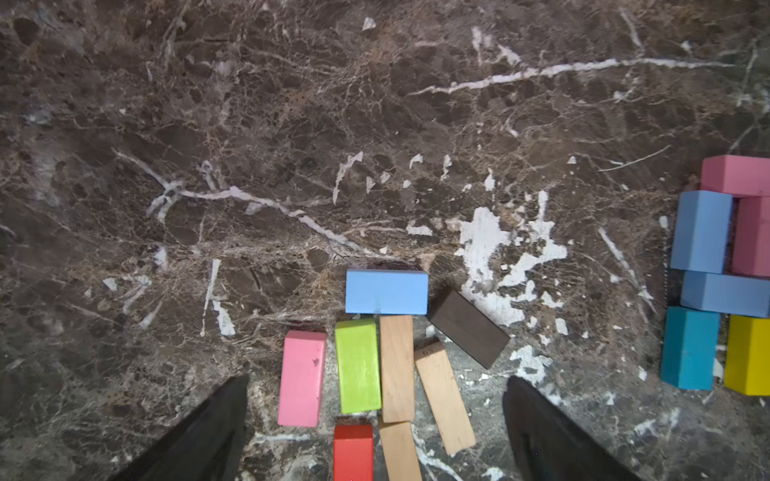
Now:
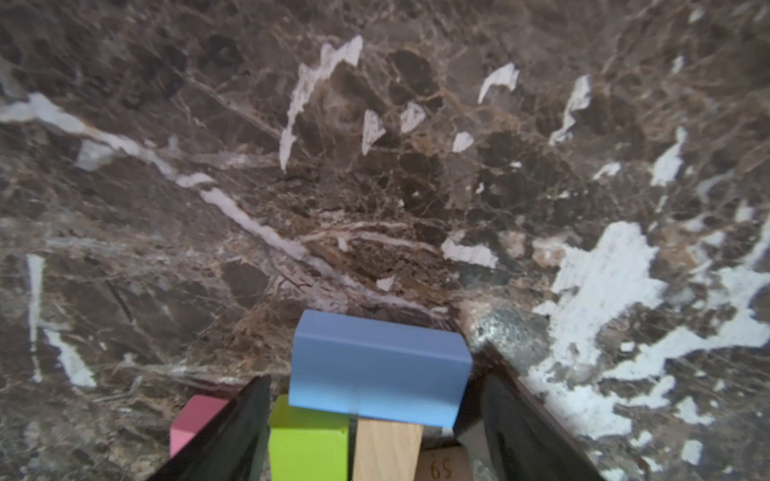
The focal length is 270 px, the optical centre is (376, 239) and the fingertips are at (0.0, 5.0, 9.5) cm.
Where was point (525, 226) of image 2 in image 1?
[440, 214]
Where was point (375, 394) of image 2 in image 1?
[387, 301]
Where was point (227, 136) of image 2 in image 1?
[311, 193]
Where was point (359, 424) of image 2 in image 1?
[380, 320]
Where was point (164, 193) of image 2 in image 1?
[282, 220]
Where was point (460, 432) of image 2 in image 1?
[431, 317]
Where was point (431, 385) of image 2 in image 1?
[412, 294]
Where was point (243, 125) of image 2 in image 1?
[317, 188]
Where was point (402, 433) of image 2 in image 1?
[402, 321]
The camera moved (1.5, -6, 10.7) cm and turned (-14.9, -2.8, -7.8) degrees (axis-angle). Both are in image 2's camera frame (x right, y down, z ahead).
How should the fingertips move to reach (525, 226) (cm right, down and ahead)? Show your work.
Same point in image 1: (440, 214)
Lens distortion: small
Corrected for the turn = (440, 214) rotated by (14.9, 2.8, 7.8) degrees = (466, 150)
Parallax in y = 150 - 226 = -76 px
Pixels from centre = 150 - 239 = -89 px
Depth = (focal length * move down - pixels from centre * move ahead) / parallax = (270 * (-6) - (-89) * 10.7) / (-76) = (-1620 - (-952.3)) / (-76) = -667.7 / (-76) = 8.8 cm
Right of the camera = (x - centre x) * depth / focal length = (525 - 376) * 8.8 / 270 = 4.9 cm
Down from the camera = (y - centre y) * depth / focal length = (226 - 239) * 8.8 / 270 = -0.4 cm
From the fingertips = (right, down, depth) - fingertips = (4.9, -0.4, 8.8) - (0.0, 5.0, 9.5) = (4.9, -5.4, -0.7) cm
Between the fingers? no
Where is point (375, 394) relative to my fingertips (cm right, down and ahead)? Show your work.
Same point in image 1: (387, 301)
Lens distortion: small
Corrected for the turn = (387, 301) rotated by (14.9, 2.8, 7.8) degrees = (396, 232)
Parallax in y = 232 - 394 = -162 px
Pixels from centre = 232 - 239 = -7 px
Depth = (focal length * move down - pixels from centre * move ahead) / parallax = (270 * (-6) - (-7) * 10.7) / (-162) = (-1620 - (-74.9)) / (-162) = -1545.1 / (-162) = 9.5 cm
Right of the camera ~ 0.0 cm
Down from the camera ~ 5.1 cm
From the fingertips = (right, down, depth) - fingertips = (0.0, 5.1, 9.5) - (0.0, 5.0, 9.5) = (0.0, 0.1, 0.0) cm
Between the fingers? yes
